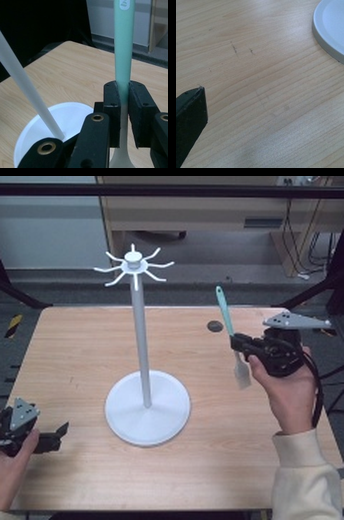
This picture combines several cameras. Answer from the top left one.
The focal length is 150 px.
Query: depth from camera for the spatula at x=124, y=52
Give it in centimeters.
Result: ~8.7 centimeters
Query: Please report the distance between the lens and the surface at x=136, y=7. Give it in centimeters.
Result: ~131.9 centimeters
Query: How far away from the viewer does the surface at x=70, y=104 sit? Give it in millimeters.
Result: ~430 millimeters
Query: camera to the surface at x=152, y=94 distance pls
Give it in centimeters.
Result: ~40.2 centimeters
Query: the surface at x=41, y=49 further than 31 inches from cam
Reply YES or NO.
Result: YES
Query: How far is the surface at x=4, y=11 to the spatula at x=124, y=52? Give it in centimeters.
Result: ~156.6 centimeters
